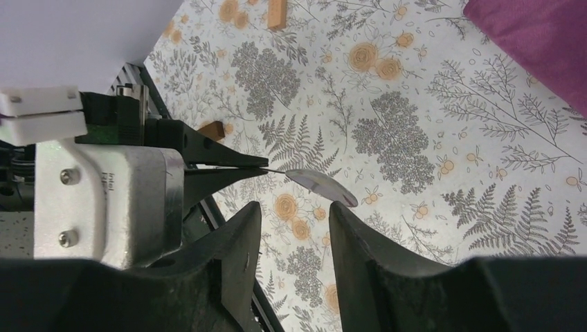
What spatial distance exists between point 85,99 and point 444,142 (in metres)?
0.346

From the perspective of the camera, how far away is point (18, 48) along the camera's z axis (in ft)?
1.791

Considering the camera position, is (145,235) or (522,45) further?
(522,45)

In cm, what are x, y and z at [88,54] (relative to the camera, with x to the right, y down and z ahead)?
(-43.8, -24.1, 62.4)

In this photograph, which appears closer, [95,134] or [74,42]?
[95,134]

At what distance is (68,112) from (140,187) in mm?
29

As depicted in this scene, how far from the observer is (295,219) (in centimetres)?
44.1

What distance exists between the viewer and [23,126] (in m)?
0.076

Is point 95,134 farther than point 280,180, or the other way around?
point 280,180

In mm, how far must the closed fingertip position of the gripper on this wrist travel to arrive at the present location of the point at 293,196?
295

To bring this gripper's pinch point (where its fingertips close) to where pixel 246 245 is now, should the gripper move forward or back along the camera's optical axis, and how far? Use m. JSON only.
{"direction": "back", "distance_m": 0.043}

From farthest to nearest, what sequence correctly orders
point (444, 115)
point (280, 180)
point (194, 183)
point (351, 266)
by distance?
point (280, 180) → point (444, 115) → point (194, 183) → point (351, 266)

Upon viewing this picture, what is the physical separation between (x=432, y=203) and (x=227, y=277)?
32.3 cm

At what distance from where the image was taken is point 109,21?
1.946ft

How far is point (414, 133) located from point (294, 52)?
0.218 meters

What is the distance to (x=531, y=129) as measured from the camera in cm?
30.3

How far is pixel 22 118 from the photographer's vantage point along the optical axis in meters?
0.076

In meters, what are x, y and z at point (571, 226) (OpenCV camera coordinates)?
(0.264, 0.055, 0.284)

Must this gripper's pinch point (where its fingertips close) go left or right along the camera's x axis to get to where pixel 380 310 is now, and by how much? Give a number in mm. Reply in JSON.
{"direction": "right", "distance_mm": 17}

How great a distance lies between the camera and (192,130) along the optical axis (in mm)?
175

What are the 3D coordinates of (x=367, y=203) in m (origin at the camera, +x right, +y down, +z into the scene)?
(0.092, 0.044, 0.387)

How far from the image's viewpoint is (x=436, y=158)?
348 millimetres

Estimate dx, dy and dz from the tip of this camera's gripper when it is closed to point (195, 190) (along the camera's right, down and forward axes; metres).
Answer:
(-0.060, -0.006, 0.031)

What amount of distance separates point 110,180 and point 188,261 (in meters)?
0.040

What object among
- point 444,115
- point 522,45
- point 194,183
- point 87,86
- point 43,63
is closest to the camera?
point 194,183

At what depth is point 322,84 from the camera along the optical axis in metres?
0.427
